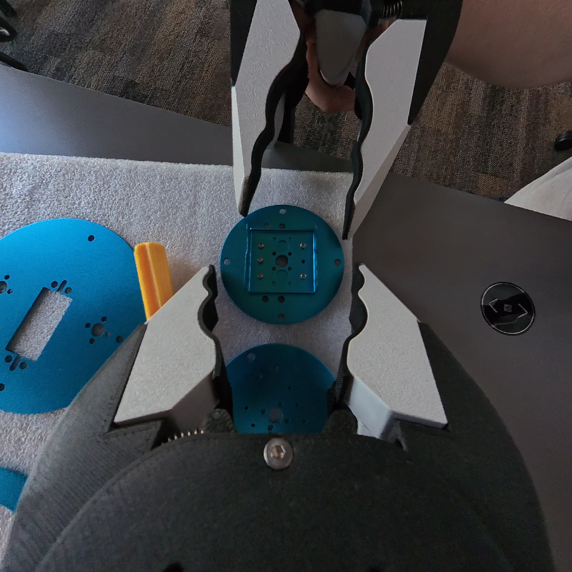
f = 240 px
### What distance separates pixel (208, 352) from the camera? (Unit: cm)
That's 7.8 centimeters.

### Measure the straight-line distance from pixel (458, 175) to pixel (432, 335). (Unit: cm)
Estimated: 120.0 centimeters.

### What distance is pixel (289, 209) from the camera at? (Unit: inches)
6.4 inches or so.

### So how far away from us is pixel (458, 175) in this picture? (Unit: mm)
Estimated at 976 millimeters.

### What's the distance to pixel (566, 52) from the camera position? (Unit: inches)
That's 7.5 inches.

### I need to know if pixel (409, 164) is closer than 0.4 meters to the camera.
no

